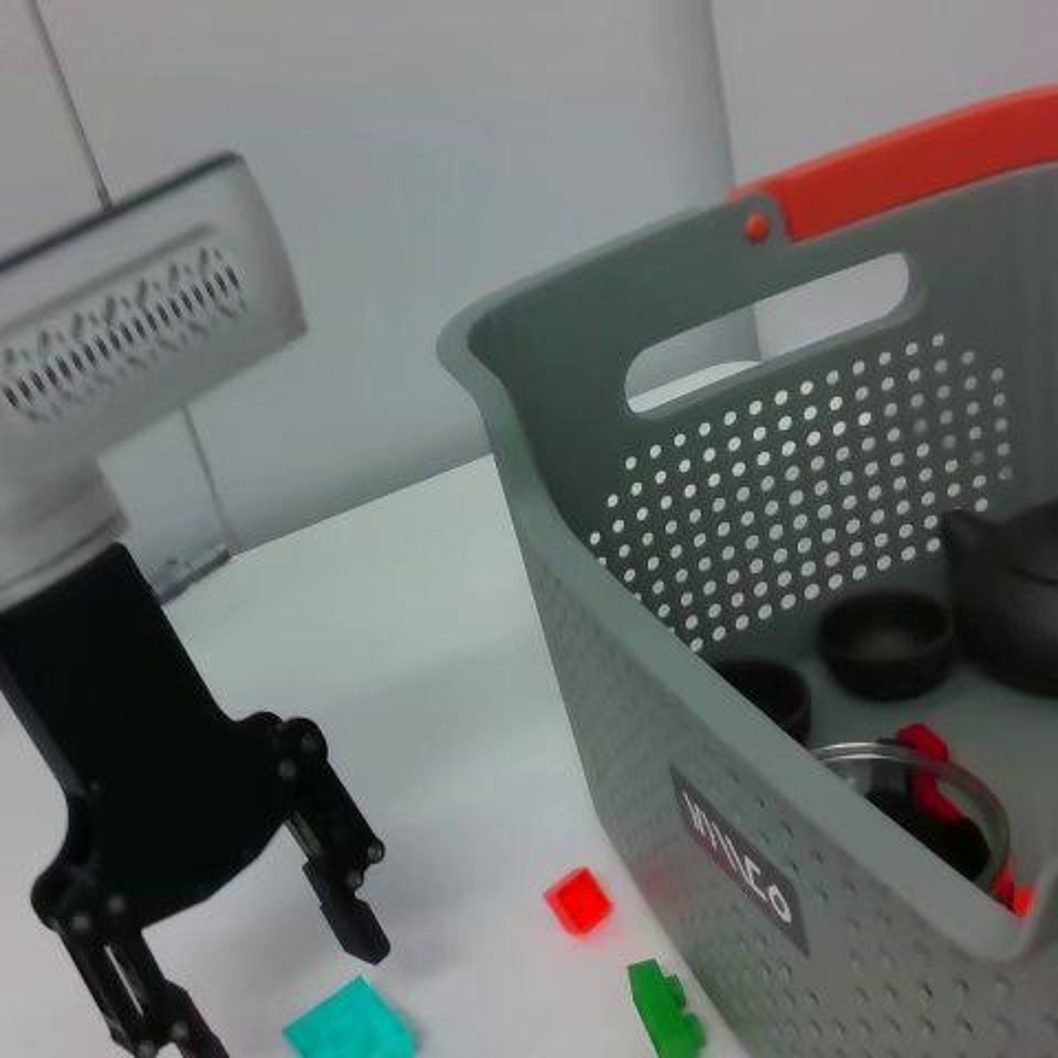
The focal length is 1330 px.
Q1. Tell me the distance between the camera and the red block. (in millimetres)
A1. 449

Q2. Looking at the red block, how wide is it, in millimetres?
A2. 19

